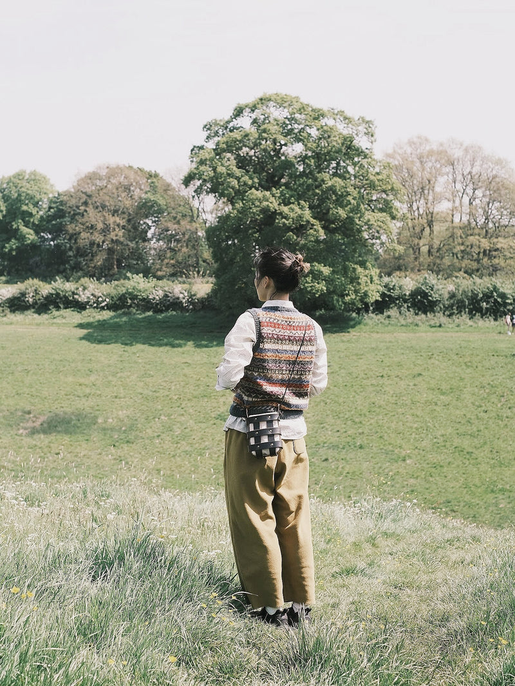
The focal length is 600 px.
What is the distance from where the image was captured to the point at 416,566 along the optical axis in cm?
478

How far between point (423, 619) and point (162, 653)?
1527 mm

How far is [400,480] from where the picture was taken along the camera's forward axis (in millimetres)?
12336

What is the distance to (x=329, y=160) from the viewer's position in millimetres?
25812

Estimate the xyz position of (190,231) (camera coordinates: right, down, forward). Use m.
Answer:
(-5.10, -8.53, 45.72)

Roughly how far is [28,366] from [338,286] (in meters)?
12.4

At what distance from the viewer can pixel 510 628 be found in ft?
9.35

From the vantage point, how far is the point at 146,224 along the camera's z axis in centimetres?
4884

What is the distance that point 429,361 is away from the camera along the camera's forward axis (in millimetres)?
20609

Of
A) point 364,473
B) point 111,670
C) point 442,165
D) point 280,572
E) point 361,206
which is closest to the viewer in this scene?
point 111,670

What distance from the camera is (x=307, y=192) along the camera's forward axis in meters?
25.0

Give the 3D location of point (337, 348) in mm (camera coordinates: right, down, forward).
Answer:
(3050, 222, 22906)

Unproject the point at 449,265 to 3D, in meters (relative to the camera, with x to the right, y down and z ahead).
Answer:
(12.75, -5.13, 39.62)

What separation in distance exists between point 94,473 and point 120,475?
62 centimetres

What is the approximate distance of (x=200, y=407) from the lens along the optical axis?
17.2m

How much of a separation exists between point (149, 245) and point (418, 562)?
4557 cm

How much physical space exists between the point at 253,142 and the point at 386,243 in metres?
7.49

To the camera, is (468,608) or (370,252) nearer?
(468,608)

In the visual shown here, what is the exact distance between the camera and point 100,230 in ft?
156

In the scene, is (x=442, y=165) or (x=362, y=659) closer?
(x=362, y=659)

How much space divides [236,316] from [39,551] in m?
25.1

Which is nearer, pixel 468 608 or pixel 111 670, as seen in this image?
pixel 111 670

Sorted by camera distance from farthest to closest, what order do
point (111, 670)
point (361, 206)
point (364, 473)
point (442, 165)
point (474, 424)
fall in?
1. point (442, 165)
2. point (361, 206)
3. point (474, 424)
4. point (364, 473)
5. point (111, 670)
